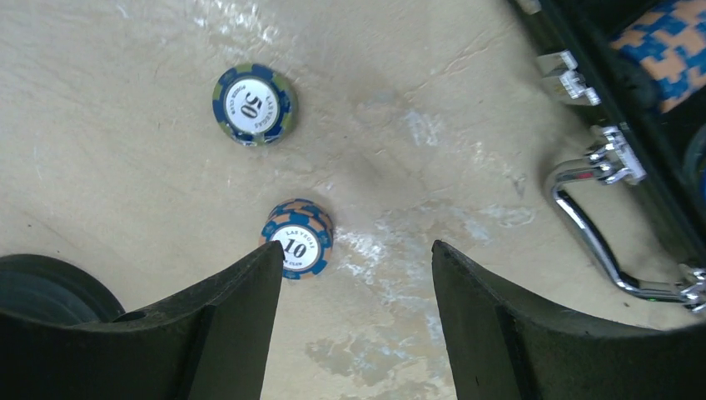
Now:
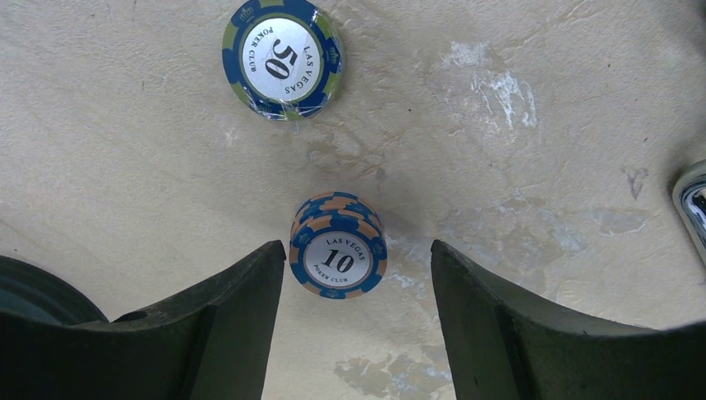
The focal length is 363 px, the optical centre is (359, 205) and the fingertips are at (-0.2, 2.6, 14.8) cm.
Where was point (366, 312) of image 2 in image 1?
[327, 297]
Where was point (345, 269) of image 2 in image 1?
[300, 255]
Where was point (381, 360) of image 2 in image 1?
[343, 340]
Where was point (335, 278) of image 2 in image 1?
[292, 262]
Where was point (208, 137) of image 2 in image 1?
[204, 161]
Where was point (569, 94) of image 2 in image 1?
[457, 122]
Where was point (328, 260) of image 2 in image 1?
[287, 247]
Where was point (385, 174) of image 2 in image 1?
[331, 184]
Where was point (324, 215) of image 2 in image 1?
[284, 213]
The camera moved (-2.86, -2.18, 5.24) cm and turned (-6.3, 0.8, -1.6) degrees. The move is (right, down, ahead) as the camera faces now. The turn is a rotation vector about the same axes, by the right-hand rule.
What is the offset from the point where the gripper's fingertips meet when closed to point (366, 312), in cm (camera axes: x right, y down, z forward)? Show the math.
Match in image 1: (327, 297)
Lens distortion: small
Corrected for the turn = (327, 297) rotated by (6.3, -0.8, 1.6) degrees = (321, 255)
Disparity in y = 255 - 312 = -57 px
Pixels from centre = 255 - 205 = 50 px
Depth = (focal length × move down - pixels from centre × move ahead) / disparity = (363 × (-2.18) - 50 × 5.24) / (-57) = (-791.34 - 262) / (-57) = -1053.34 / (-57) = 18.5 cm
Right of the camera = (x - centre x) × depth / focal length = (366 - 359) × 18.5 / 363 = 0.4 cm
Down from the camera = (y - centre y) × depth / focal length = (312 - 205) × 18.5 / 363 = 5.5 cm
From the fingertips = (right, down, depth) - fingertips = (0.4, 5.5, 18.5) - (-0.2, 2.6, 14.8) = (0.6, 2.9, 3.7) cm
Between the fingers? no
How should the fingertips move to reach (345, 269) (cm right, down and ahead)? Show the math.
Match in image 1: (300, 255)
Lens distortion: small
Corrected for the turn = (300, 255) rotated by (6.3, -0.8, 1.6) degrees = (295, 213)
Disparity in y = 213 - 269 = -56 px
Pixels from centre = 213 - 205 = 8 px
Depth = (focal length × move down - pixels from centre × move ahead) / disparity = (363 × (-2.18) - 8 × 5.24) / (-56) = (-791.34 - 41.92) / (-56) = -833.26 / (-56) = 14.9 cm
Right of the camera = (x - centre x) × depth / focal length = (345 - 359) × 14.9 / 363 = -0.6 cm
Down from the camera = (y - centre y) × depth / focal length = (269 - 205) × 14.9 / 363 = 2.6 cm
From the fingertips = (right, down, depth) - fingertips = (-0.6, 2.6, 14.9) - (-0.2, 2.6, 14.8) = (-0.4, 0.0, 0.1) cm
Between the fingers? yes
